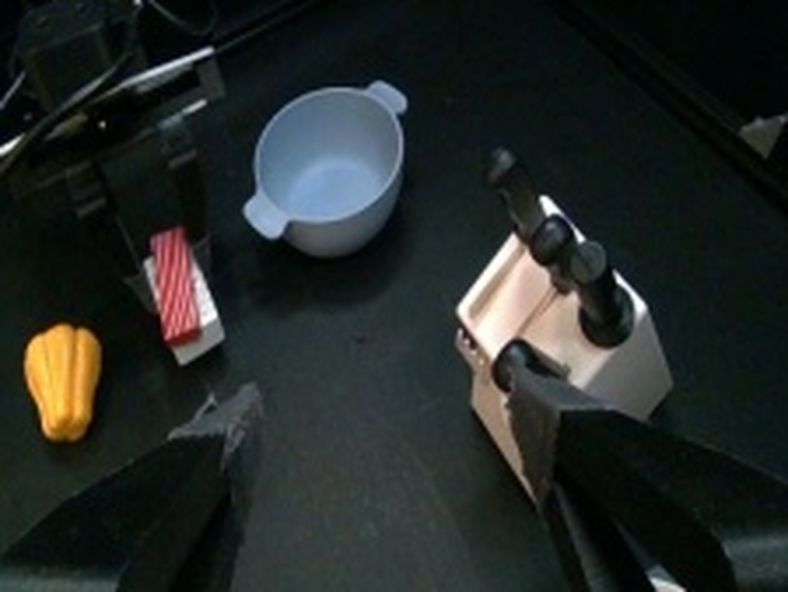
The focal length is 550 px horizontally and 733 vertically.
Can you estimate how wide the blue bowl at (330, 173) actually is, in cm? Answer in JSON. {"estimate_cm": 13.2}
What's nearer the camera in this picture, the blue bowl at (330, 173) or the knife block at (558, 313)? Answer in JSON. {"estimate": "knife block"}
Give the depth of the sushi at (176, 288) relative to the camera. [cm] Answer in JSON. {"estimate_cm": 42.9}
